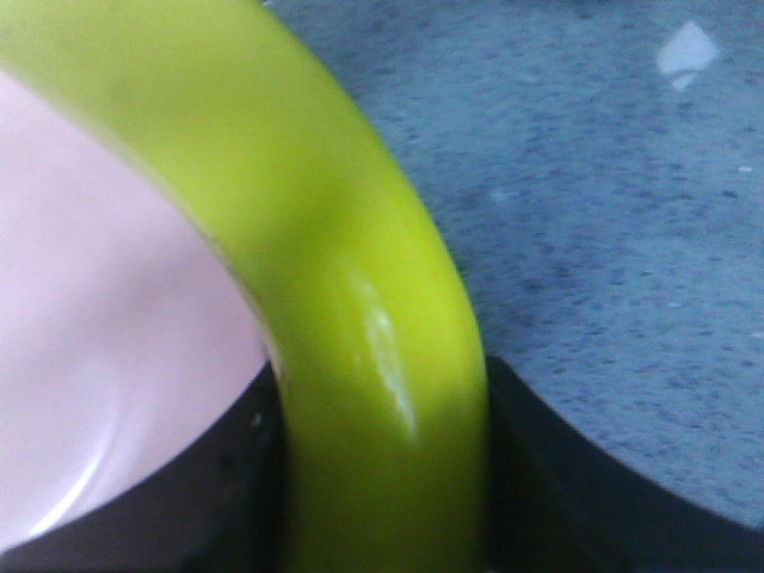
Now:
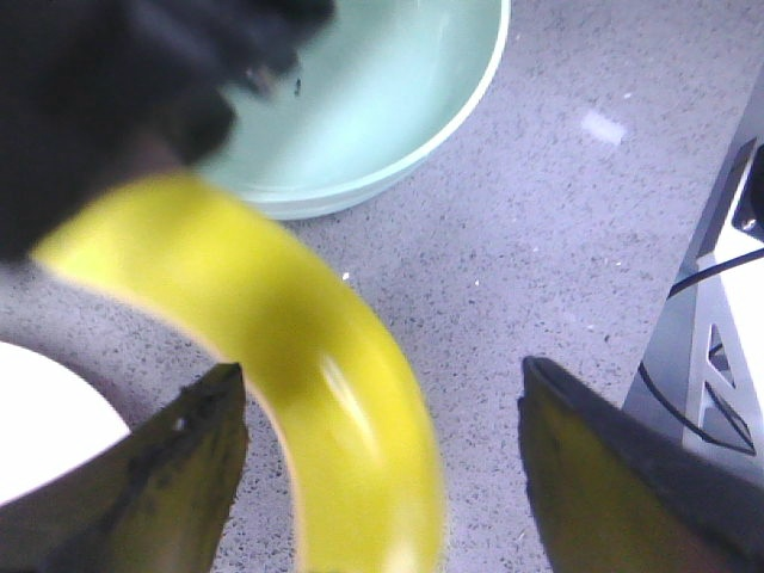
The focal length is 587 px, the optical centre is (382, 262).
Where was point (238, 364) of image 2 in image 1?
on the gripper
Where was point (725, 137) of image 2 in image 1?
out of view
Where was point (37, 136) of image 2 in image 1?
moved
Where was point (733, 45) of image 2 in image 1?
out of view
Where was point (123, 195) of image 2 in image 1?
moved
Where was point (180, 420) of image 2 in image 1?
on the gripper
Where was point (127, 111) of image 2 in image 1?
moved
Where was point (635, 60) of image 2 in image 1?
out of view
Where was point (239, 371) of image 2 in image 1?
on the gripper
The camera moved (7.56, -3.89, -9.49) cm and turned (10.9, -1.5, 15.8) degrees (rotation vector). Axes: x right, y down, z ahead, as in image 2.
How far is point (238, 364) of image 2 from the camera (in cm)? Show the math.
Match in image 1: it moves with the camera, so can't triangulate
Depth ≈ 11.0 cm
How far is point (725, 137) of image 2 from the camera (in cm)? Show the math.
Match in image 1: out of view, so can't triangulate
Depth ≈ 35.8 cm
